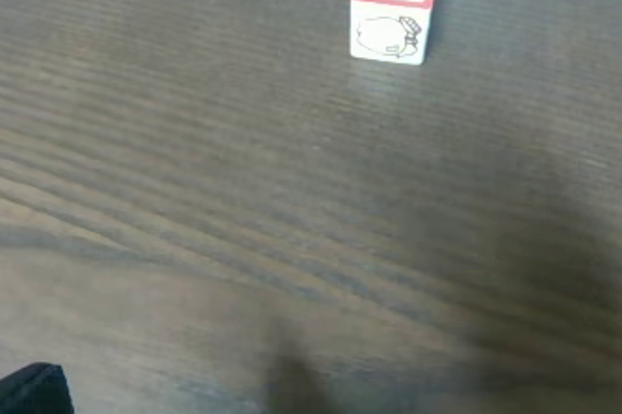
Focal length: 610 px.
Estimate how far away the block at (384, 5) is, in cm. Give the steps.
True size ≈ 3.0 cm
Opposite edges: (351, 0), (431, 12)
Size in pixels = √((431 - 351)² + (12 - 0)²) = 81 px
Distance = focal length · true size / size in pixels = 610 · 3.0 / 81 = 22.6 cm
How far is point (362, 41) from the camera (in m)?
0.24
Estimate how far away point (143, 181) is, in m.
0.22
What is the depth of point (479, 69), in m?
0.24
